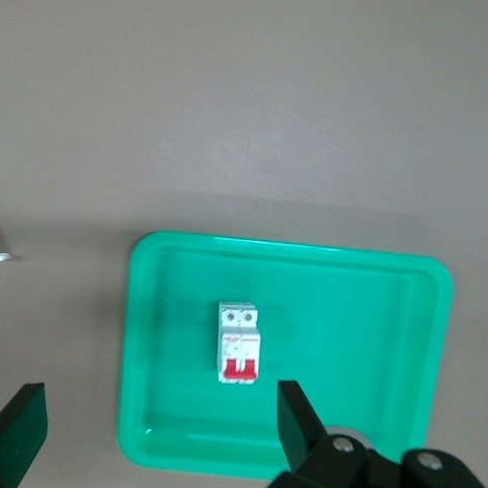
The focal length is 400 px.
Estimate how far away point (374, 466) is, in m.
0.10
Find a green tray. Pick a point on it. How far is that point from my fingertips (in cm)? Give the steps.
Where the fingertips would meet: at (161, 388), depth ≈ 16.4 cm
Green tray: at (164, 406), depth ≈ 45.3 cm
Forward = object depth − fingertip depth = 45.3 − 16.4 = 28.9 cm
Right of the fingertips ≈ -1.6 cm
Down from the fingertips ≈ 12.6 cm
Distance = √(forward² + right² + down²) = √(28.9² + (-1.6)² + 12.6²) = 31.6 cm
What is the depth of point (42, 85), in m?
0.41
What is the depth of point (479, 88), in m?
0.40
